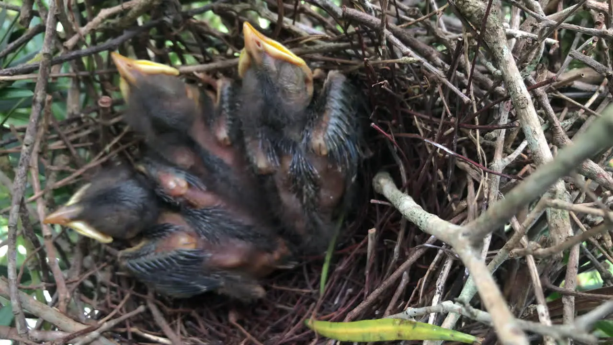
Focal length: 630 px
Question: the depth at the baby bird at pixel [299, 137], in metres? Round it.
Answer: 0.24

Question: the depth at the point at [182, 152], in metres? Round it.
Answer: 0.24

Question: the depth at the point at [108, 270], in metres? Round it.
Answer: 0.25

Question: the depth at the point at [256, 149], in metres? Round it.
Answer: 0.24

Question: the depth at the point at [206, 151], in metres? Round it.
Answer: 0.24

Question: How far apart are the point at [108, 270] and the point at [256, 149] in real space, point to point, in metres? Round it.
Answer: 0.08

